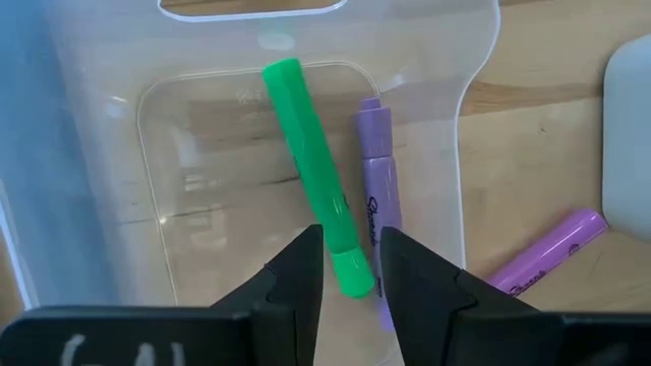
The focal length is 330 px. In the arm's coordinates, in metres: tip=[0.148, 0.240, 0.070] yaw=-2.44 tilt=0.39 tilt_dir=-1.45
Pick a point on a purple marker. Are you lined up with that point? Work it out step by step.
Purple marker: pixel (584, 225)
Spot straight below the gripper: (328, 224)
Error right in the image: about 0.161 m
Error up in the image: about -0.008 m
Image right, in the arm's axes = (cos(yaw), sin(yaw)) = (cos(-2.44), sin(-2.44)) = (-0.764, -0.645)
Image up, in the arm's axes = (-sin(yaw), cos(yaw)) = (0.645, -0.764)
Move = error right * image right + error up * image up = 0.161 * (-0.764, -0.645) + (-0.008) * (0.645, -0.764) = (-0.128, -0.098) m
New position = tip + move = (0.148, 0.240) + (-0.128, -0.098) = (0.020, 0.142) m
Length of the move = sqrt((-0.128)^2 + (-0.098)^2) = 0.161 m
Lined up (within 0.02 m)? 0.161 >= 0.02, so no
